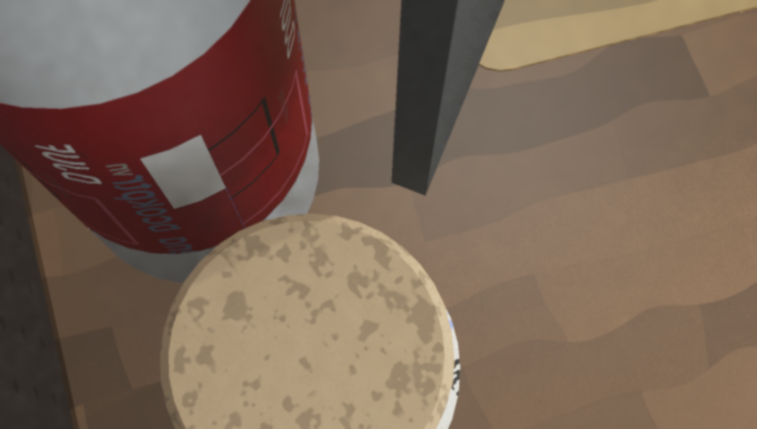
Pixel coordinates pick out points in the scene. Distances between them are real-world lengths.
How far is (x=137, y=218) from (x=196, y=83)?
69 millimetres

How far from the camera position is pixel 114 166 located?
0.213 m

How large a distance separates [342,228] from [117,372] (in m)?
0.140

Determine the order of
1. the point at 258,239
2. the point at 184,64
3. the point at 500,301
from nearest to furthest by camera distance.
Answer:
the point at 184,64 < the point at 258,239 < the point at 500,301

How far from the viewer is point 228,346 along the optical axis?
0.659ft

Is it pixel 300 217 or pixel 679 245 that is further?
pixel 679 245

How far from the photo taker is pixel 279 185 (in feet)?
0.916

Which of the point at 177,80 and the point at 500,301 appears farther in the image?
the point at 500,301

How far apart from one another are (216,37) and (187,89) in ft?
0.043

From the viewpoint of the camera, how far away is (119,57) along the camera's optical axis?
0.168 meters

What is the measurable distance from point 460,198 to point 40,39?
19.4cm

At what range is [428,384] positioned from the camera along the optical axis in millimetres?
199

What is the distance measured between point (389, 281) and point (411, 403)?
0.93 inches

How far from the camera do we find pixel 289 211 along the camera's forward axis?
307mm

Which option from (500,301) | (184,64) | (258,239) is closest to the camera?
(184,64)

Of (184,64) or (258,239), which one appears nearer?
(184,64)

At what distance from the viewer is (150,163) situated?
0.705 ft

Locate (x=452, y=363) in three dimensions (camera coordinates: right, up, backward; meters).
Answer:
(0.014, -0.028, -0.202)

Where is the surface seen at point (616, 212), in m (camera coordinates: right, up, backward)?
(0.075, 0.001, -0.333)

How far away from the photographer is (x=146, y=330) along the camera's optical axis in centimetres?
32.2

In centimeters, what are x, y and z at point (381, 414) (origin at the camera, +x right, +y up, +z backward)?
(0.1, -3.7, -19.8)

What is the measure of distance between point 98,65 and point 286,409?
0.072 metres

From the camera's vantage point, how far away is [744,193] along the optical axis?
1.097ft
